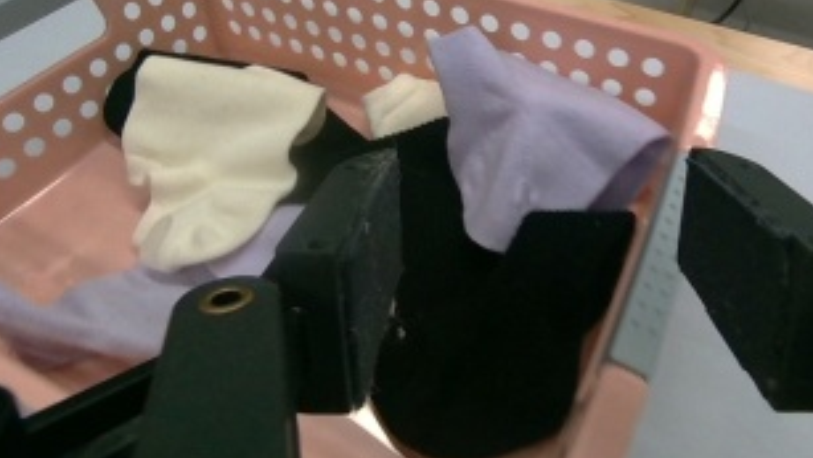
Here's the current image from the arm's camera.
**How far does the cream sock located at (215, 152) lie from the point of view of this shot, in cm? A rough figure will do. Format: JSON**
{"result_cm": 26}

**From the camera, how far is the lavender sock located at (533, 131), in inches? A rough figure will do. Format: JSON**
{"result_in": 8}

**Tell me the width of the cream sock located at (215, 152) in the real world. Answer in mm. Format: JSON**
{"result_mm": 80}

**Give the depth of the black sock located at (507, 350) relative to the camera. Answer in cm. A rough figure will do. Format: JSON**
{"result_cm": 18}

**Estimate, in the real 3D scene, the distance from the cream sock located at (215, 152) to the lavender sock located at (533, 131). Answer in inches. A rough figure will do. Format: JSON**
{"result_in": 6}

